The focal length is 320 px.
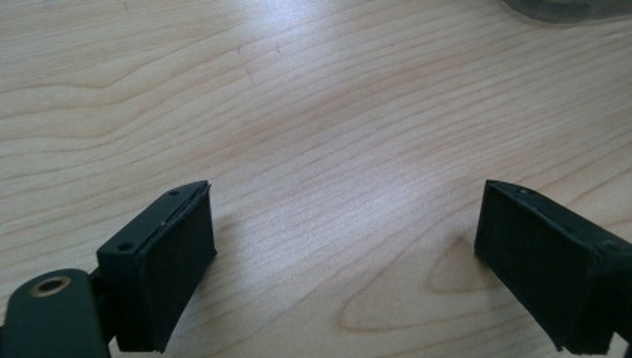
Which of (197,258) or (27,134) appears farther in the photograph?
(27,134)

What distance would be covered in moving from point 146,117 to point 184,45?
40 mm

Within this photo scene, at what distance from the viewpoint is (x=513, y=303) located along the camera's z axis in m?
0.092

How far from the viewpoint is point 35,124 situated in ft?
0.404

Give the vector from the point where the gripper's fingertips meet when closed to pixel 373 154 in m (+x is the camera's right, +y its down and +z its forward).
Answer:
(0.010, -0.015, 0.003)

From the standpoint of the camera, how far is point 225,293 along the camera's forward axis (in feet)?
0.309

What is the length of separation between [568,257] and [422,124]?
0.069m

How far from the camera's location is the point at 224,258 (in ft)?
0.324

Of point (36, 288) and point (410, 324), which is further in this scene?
point (410, 324)

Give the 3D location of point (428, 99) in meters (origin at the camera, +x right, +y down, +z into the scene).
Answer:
(0.045, -0.031, 0.126)

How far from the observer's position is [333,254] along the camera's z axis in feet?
0.325

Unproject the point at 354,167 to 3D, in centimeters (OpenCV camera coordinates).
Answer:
(1.4, -0.4, 11.3)

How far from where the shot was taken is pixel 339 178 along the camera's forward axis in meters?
0.111

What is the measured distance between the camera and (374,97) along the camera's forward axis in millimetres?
127

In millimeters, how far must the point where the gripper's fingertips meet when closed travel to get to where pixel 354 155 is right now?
15

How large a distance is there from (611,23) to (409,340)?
0.168 metres

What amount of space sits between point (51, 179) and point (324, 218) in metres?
0.096

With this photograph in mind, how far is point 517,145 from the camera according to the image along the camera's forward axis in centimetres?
11.6

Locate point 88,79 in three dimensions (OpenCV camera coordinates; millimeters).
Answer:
(-94, -41, 133)

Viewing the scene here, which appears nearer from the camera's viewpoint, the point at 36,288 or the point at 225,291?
the point at 36,288

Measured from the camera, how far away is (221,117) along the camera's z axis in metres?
0.124

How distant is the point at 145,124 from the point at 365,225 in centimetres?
9.1

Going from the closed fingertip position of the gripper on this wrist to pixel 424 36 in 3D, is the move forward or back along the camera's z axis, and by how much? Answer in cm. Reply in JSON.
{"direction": "forward", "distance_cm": 3.0}

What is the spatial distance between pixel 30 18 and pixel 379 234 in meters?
0.187

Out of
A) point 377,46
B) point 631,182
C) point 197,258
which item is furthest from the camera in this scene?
point 377,46

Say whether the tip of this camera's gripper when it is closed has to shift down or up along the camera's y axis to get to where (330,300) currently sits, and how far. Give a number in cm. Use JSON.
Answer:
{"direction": "down", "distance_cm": 2.9}

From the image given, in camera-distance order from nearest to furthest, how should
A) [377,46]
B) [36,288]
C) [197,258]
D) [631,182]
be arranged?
[36,288] → [197,258] → [631,182] → [377,46]
